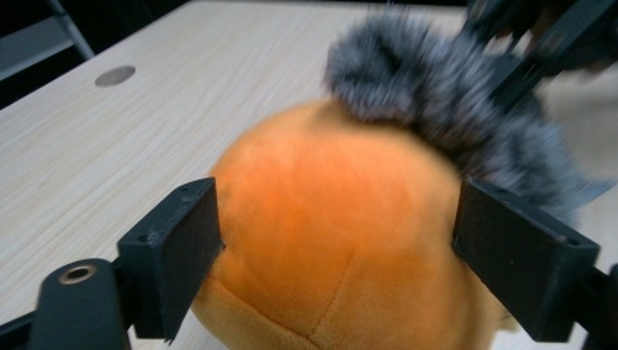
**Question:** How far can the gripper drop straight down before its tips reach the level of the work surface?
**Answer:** 3.3 inches.

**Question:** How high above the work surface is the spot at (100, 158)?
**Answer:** 0.0 inches.

